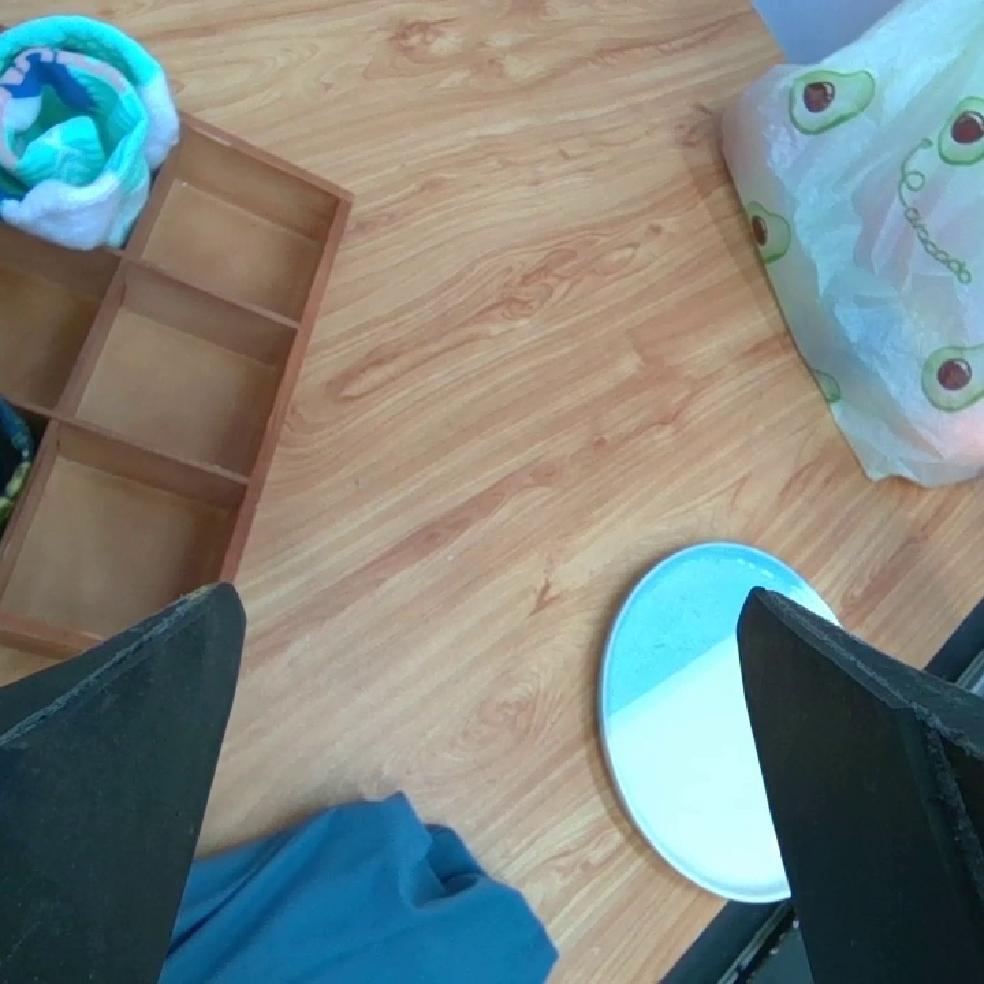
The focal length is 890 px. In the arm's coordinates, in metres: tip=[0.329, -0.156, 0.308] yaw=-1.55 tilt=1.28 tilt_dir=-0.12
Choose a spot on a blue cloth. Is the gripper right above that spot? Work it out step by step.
Blue cloth: at (356, 899)
Spot straight below the gripper: (212, 754)
Offset right in the picture ≈ 0.058 m
Offset up in the picture ≈ -0.058 m
Picture right, in the arm's axes = (cos(yaw), sin(yaw)) = (cos(-1.55), sin(-1.55)) = (0.021, -1.000)
Picture up, in the arm's axes = (-sin(yaw), cos(yaw)) = (1.000, 0.021)
Move = offset right · picture right + offset up · picture up = 0.058 · (0.021, -1.000) + (-0.058) · (1.000, 0.021) = (-0.057, -0.059) m
Target = tip + move = (0.329, -0.156) + (-0.057, -0.059) = (0.272, -0.215) m
Length of the move = √((-0.057)² + (-0.059)²) = 0.082 m
Lined up (within 0.02 m)? 0.082 ≥ 0.02, so no
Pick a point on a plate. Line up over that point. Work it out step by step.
Plate: at (673, 705)
Spot straight below the gripper: (212, 754)
Offset right in the picture ≈ 0.255 m
Offset up in the picture ≈ 0.041 m
Picture right, in the arm's axes = (cos(yaw), sin(yaw)) = (cos(-1.55), sin(-1.55)) = (0.021, -1.000)
Picture up, in the arm's axes = (-sin(yaw), cos(yaw)) = (1.000, 0.021)
Move = offset right · picture right + offset up · picture up = 0.255 · (0.021, -1.000) + 0.041 · (1.000, 0.021) = (0.046, -0.254) m
Target = tip + move = (0.329, -0.156) + (0.046, -0.254) = (0.375, -0.410) m
Length of the move = √(0.046² + (-0.254)²) = 0.258 m
Lined up to begin with (within 0.02 m)? 0.258 ≥ 0.02, so no
